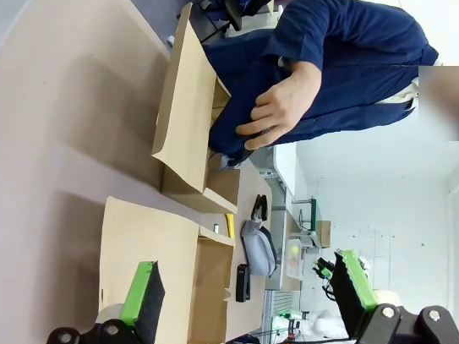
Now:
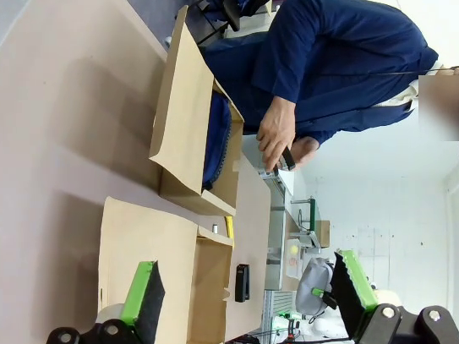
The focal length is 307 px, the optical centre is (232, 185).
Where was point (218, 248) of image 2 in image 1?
[219, 248]
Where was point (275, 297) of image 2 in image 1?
[275, 296]
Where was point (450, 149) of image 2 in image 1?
[451, 150]
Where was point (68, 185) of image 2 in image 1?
[69, 184]
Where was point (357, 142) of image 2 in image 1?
[358, 143]
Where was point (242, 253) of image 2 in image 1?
[243, 253]
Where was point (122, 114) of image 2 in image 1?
[123, 113]
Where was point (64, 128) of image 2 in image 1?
[65, 126]
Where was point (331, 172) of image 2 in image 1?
[332, 172]
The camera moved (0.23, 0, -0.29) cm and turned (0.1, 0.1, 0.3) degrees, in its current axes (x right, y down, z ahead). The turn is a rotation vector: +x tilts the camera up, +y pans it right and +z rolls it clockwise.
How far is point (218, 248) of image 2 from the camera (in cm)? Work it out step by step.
Same point in image 1: (219, 248)
Lens distortion: small
With the camera's turn undone = (219, 248) rotated by (-0.1, -0.1, -0.3) degrees = (219, 249)
Disparity in x = 219 - 218 = 1 px, too small to triangulate
Depth by eye ≈ 68.1 cm
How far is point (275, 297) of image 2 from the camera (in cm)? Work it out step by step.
Same point in image 1: (275, 296)
Lens distortion: too large to triangulate
Depth by eye ≈ 212.6 cm
